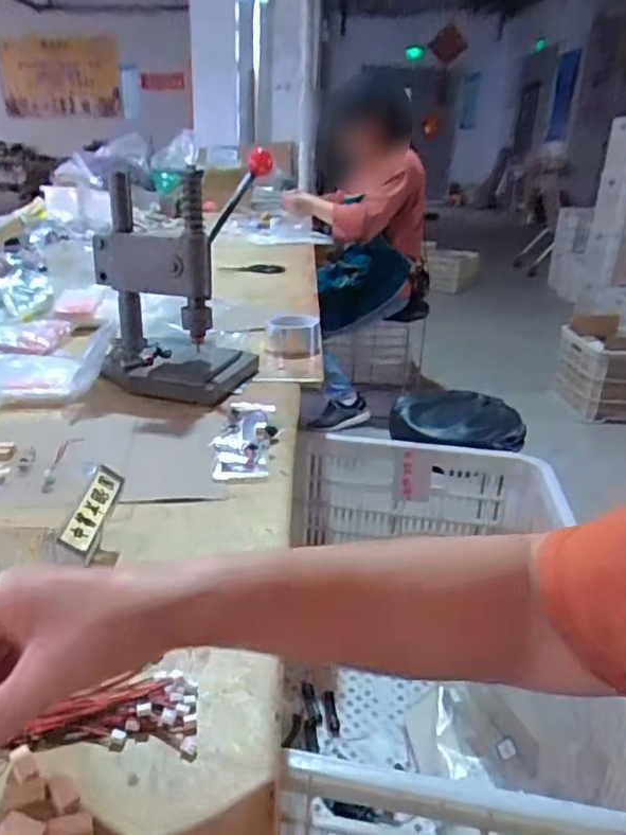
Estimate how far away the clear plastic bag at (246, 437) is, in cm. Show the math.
Opposite edges: (245, 402), (245, 480)
Actual size ≈ 9.4 cm
Size in the image = 480 - 402 = 78 px
Focal length ≈ 630 px
Depth = focal length × actual size / size in the image = 630 × 9.4 / 78 = 75.9 cm
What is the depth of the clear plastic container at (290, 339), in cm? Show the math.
Opposite edges: (266, 336), (320, 336)
Actual size ≈ 9.4 cm
Size in the image = 320 - 266 = 54 px
Depth = focal length × actual size / size in the image = 630 × 9.4 / 54 = 109.7 cm
